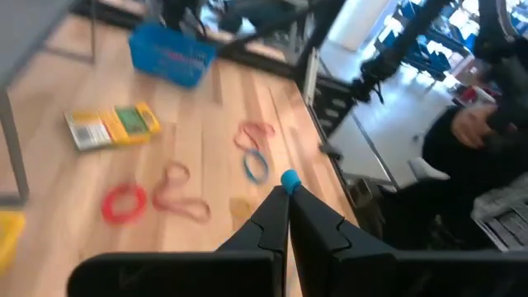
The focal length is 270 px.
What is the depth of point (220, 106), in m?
0.554
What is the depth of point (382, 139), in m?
2.802
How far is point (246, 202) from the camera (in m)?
0.404
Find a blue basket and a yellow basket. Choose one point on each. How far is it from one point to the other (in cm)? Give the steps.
Blue basket: at (158, 58), depth ≈ 50.4 cm
Yellow basket: at (13, 231), depth ≈ 21.6 cm
Gap in the image plane ≈ 24.2 cm
Depth gap = 50.4 - 21.6 = 28.8 cm
Straight-line distance = sqrt(gap in the image plane^2 + depth gap^2) = sqrt(24.2^2 + 28.8^2) = 37.6 cm
